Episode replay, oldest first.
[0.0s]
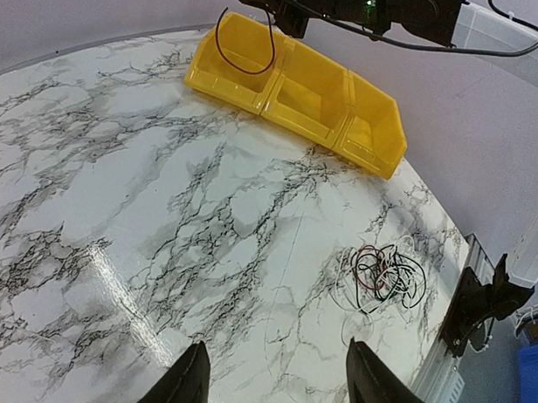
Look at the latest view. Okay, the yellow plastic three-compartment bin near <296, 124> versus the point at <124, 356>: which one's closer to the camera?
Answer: It's the point at <124, 356>.
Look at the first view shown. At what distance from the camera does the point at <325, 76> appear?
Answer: Maybe 20.1 inches.
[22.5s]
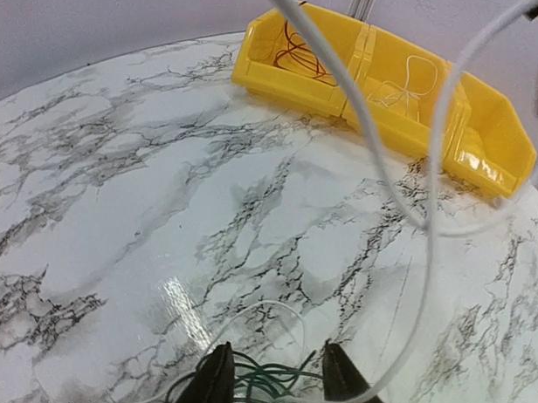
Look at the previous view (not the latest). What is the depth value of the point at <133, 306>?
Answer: Somewhere near 9.8 inches.
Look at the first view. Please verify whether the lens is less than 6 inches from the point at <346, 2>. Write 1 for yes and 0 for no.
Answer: 0
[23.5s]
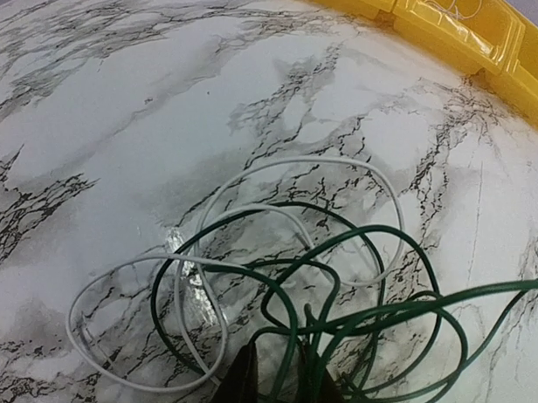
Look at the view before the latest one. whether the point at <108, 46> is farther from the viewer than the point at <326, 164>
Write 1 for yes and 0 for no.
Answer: 1
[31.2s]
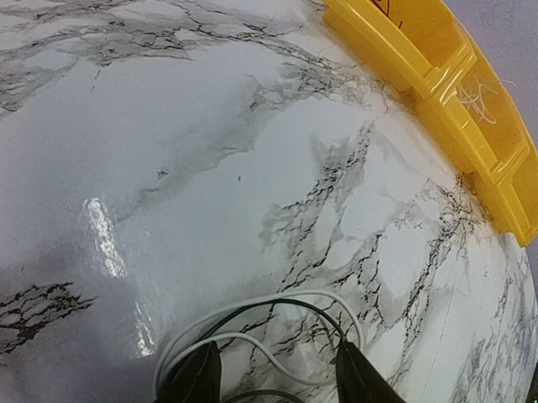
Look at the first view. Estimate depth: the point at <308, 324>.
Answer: About 12.4 inches.
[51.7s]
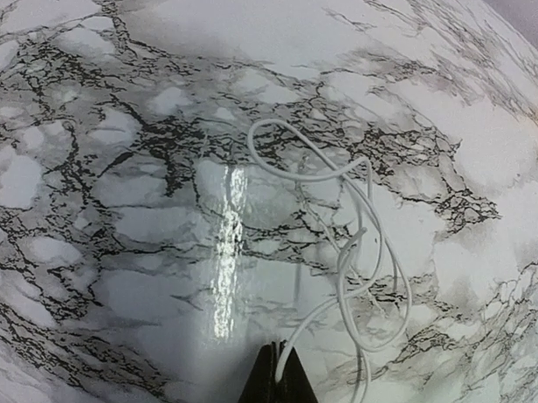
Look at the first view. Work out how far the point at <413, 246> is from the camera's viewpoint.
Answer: That's 18.0 inches.
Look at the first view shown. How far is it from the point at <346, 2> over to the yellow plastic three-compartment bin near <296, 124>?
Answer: Looks like 7.5 inches.
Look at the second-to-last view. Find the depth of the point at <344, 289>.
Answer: Roughly 5.4 inches.
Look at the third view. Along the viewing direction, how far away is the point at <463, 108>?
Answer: That's 8.0 inches.
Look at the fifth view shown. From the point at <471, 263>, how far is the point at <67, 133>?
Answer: They're about 8.0 inches apart.
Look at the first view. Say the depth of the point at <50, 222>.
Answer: The depth is 9.7 inches.
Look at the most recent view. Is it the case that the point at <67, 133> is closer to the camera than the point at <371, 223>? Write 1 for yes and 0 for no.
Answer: 1
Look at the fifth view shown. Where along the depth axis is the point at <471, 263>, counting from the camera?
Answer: It's 5.3 inches away.
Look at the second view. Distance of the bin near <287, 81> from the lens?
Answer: It's about 11.0 inches away.
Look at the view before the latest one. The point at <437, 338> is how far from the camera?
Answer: 6.5 inches, roughly.
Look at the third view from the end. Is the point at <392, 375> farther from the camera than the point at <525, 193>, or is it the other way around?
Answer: The farther one is the point at <525, 193>.
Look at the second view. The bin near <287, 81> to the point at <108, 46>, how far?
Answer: Looks like 11.1 inches.
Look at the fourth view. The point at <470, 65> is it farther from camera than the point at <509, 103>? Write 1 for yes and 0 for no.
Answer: 0
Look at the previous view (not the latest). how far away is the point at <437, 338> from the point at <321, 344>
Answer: Roughly 4.2 inches.
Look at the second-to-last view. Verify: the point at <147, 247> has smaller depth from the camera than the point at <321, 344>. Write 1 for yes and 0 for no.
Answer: 1
